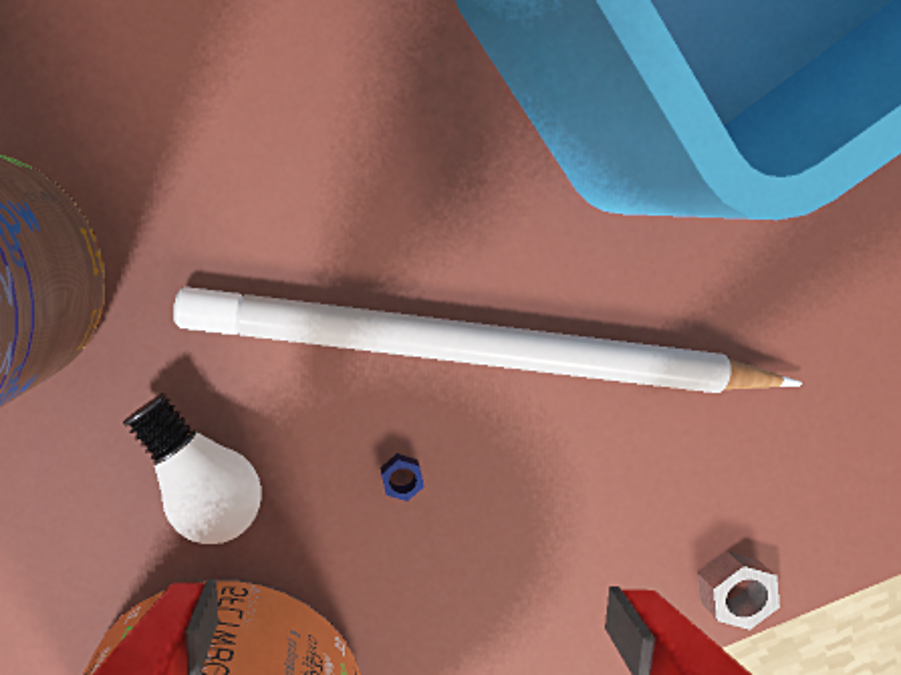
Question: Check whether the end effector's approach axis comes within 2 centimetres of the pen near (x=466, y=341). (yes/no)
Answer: no

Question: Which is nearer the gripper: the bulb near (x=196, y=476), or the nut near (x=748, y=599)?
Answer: the bulb

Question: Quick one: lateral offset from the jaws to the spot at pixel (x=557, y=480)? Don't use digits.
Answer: right four centimetres

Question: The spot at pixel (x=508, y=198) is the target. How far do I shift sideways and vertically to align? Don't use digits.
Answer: right two centimetres, then up seven centimetres

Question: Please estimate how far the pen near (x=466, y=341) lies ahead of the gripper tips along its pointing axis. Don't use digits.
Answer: five centimetres

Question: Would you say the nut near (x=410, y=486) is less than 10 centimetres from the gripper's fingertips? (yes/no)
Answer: yes

